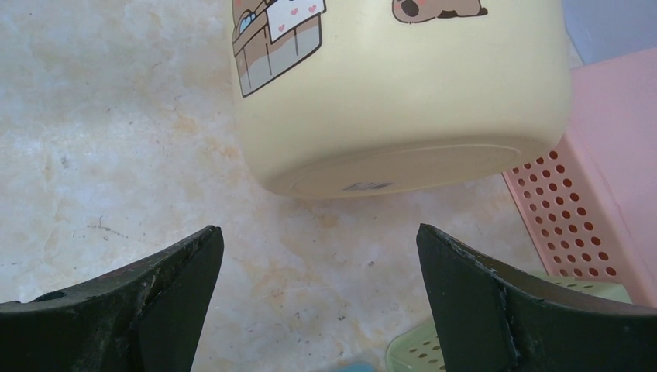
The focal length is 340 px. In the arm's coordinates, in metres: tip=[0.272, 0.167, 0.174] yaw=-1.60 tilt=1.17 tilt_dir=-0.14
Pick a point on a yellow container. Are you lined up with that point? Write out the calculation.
Yellow container: at (403, 85)
Where the gripper would land if it went straight down: (275, 260)
Offset right in the image ≈ 0.023 m
Offset up in the image ≈ 0.055 m
Image right, in the arm's axes = (cos(yaw), sin(yaw)) = (cos(-1.60), sin(-1.60)) = (-0.029, -1.000)
Image up, in the arm's axes = (-sin(yaw), cos(yaw)) = (1.000, -0.029)
Move = offset right × image right + offset up × image up = 0.023 × (-0.029, -1.000) + 0.055 × (1.000, -0.029) = (0.054, -0.025) m
Goal = tip + move = (0.272, 0.167) + (0.054, -0.025) = (0.326, 0.142) m
Length of the move = √(0.054² + (-0.025)²) = 0.060 m
Lined up (within 0.02 m)? 0.060 ≥ 0.02, so no
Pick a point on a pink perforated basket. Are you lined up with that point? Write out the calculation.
Pink perforated basket: at (596, 201)
Where the gripper would land if it went straight down: (275, 260)
Offset right in the image ≈ 0.278 m
Offset up in the image ≈ 0.052 m
Image right, in the arm's axes = (cos(yaw), sin(yaw)) = (cos(-1.60), sin(-1.60)) = (-0.029, -1.000)
Image up, in the arm's axes = (-sin(yaw), cos(yaw)) = (1.000, -0.029)
Move = offset right × image right + offset up × image up = 0.278 × (-0.029, -1.000) + 0.052 × (1.000, -0.029) = (0.044, -0.280) m
Goal = tip + move = (0.272, 0.167) + (0.044, -0.280) = (0.316, -0.113) m
Length of the move = √(0.044² + (-0.280)²) = 0.283 m
Lined up (within 0.02 m)? 0.283 ≥ 0.02, so no
